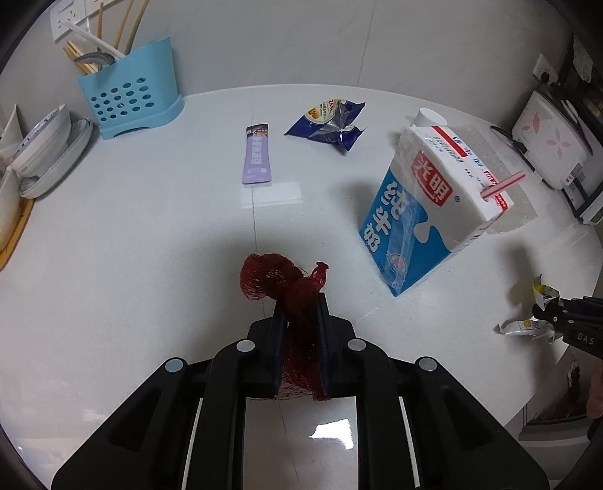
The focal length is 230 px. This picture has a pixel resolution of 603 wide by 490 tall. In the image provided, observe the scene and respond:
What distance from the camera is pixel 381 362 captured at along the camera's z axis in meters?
0.064

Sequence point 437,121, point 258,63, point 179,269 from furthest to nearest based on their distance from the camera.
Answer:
point 258,63, point 437,121, point 179,269

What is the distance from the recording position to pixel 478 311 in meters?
0.165

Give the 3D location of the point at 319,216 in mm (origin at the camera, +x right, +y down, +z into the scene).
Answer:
(17, -27, 201)

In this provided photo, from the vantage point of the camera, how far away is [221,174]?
219 millimetres

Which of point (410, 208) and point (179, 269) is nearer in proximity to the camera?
point (410, 208)

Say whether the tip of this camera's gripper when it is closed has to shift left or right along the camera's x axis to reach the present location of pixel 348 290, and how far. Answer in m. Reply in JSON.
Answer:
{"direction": "right", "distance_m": 0.037}

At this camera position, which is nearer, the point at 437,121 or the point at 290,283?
the point at 290,283

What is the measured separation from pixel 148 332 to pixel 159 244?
0.077 m

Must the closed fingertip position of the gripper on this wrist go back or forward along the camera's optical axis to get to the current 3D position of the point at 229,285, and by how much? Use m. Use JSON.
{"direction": "forward", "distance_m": 0.035}

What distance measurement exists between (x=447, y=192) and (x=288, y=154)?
184mm

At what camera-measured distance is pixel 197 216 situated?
193mm

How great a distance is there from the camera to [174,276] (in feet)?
0.540

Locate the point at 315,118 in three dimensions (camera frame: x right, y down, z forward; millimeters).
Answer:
(19, -151, 240)

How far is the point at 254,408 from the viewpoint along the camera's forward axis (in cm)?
12.5

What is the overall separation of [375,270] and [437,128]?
0.117m

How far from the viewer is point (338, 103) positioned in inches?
8.69

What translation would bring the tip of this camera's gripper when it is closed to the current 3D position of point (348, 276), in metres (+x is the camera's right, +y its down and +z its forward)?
(0.038, -0.013, 0.045)

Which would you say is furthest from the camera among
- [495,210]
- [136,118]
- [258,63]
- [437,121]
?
[258,63]

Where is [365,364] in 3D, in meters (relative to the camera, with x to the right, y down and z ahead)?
(0.021, 0.037, 0.064)

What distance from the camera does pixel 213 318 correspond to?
0.501 feet

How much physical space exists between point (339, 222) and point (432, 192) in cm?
10.3

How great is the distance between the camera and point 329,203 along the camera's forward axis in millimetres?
209

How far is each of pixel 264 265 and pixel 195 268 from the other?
0.094 meters

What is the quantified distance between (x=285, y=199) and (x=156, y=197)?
0.134m

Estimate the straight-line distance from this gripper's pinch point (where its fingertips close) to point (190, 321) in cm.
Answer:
8.3

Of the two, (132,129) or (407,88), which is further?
(407,88)
